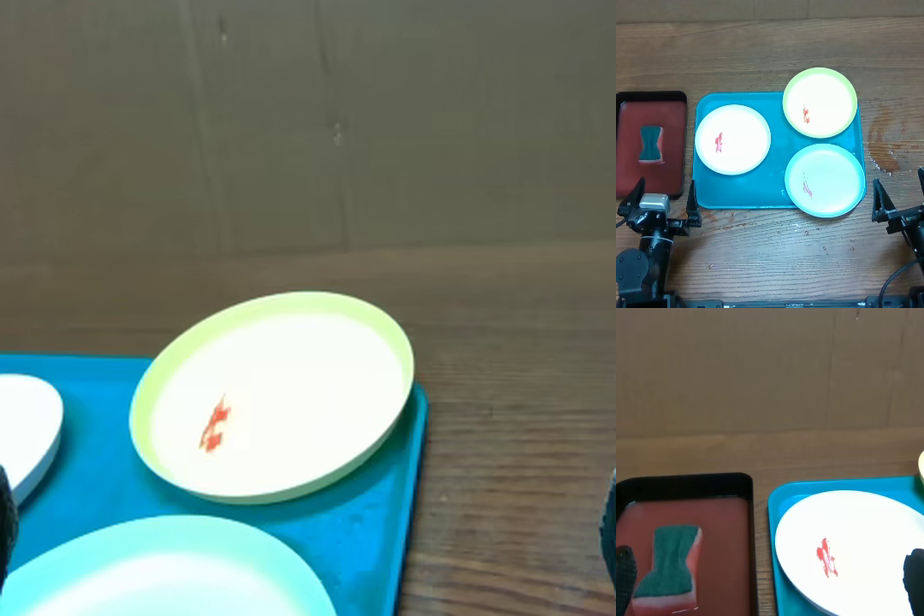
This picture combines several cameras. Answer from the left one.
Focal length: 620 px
Relative to the gripper, how far over to the left or right is the yellow-green plate at <272, 395> (inches)? Reply in plain English.
=> I need to move sideways to line up with the yellow-green plate at <272, 395>, and the move is 1.0 inches to the left.
Would a 20 inches advance of the TCP along its approach vector fall short of the yellow-green plate at <272, 395>? Reply YES or NO.
=> NO.
